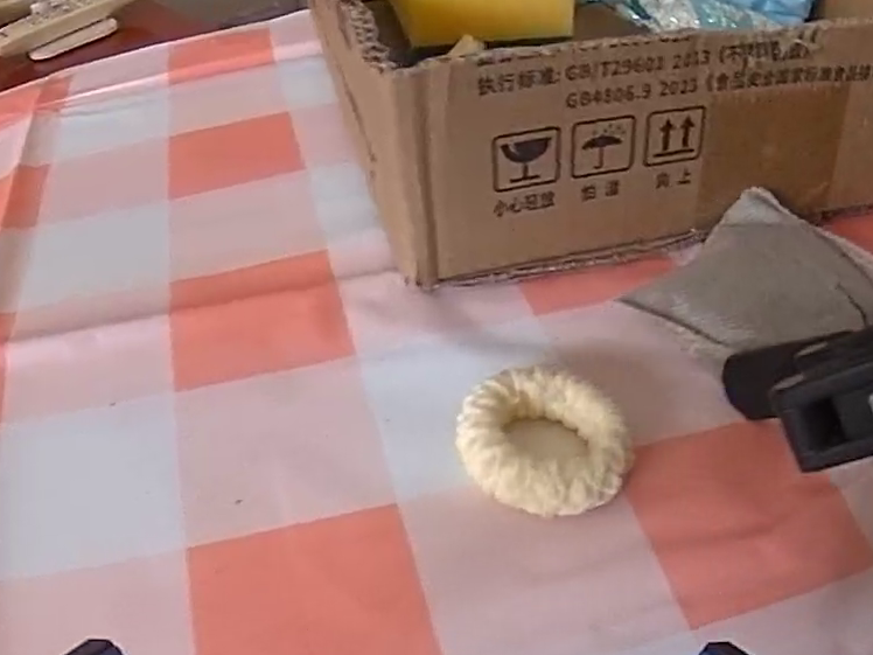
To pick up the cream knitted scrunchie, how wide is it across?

0.044 m.

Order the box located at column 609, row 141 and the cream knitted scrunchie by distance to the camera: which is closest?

The cream knitted scrunchie.

